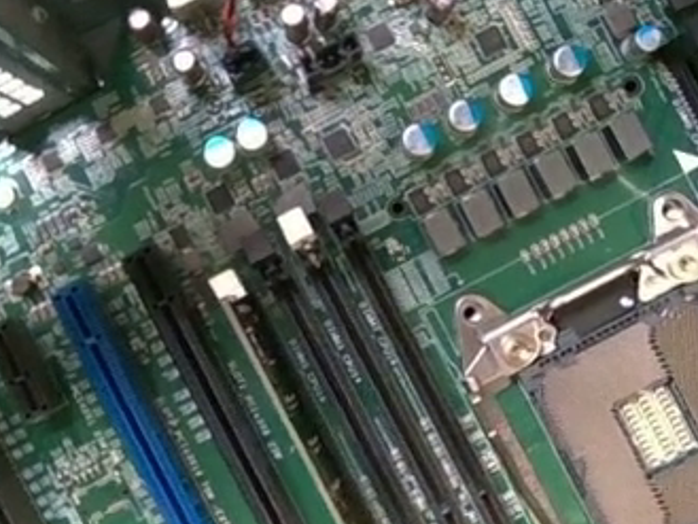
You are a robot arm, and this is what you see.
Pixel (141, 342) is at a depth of 215mm.
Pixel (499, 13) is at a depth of 217mm.
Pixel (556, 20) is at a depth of 217mm.
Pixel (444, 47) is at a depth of 216mm.
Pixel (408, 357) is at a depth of 210mm.
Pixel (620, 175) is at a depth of 216mm.
